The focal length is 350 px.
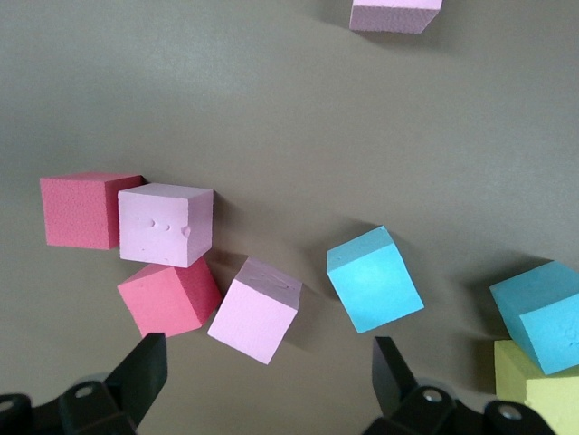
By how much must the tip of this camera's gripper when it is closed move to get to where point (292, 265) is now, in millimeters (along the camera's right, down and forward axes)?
(11, -19, 185)

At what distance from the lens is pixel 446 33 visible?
0.289 meters

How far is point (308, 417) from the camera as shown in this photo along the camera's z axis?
386mm

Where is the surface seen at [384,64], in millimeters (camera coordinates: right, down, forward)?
(79, -134, 300)

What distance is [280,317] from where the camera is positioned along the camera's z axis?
295 mm

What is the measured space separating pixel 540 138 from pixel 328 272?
0.216 meters

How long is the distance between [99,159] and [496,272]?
401mm

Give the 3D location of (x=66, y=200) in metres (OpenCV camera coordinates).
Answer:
(-0.193, -0.018, 0.297)

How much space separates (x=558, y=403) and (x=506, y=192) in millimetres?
178

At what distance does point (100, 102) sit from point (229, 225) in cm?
17.1

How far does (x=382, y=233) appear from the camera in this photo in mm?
309

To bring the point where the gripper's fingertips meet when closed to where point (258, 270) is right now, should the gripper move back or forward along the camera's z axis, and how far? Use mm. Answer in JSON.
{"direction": "forward", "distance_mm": 166}

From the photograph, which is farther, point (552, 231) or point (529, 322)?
point (552, 231)

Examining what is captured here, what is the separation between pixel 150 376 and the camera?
0.443ft

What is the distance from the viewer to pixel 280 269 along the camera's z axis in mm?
352

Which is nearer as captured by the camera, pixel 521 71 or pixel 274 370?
pixel 521 71

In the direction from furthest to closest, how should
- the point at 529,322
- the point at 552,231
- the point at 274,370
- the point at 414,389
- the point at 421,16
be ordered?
the point at 274,370
the point at 552,231
the point at 529,322
the point at 421,16
the point at 414,389

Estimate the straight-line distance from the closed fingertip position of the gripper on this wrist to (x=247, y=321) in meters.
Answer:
0.139

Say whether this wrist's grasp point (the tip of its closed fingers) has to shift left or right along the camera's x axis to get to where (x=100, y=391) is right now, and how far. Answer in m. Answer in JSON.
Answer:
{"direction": "left", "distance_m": 0.048}

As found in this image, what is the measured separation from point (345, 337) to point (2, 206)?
39.0cm

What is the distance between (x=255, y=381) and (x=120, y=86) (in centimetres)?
33.2

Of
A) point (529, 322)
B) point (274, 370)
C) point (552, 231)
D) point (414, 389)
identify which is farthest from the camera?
point (274, 370)

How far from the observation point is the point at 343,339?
14.21 inches

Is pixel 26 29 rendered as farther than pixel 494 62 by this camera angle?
Yes

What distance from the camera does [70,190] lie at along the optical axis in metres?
0.295

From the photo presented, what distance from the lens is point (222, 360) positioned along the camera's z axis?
1.256 ft

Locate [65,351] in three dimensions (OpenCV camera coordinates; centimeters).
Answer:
(-26.4, 15.1, 40.5)
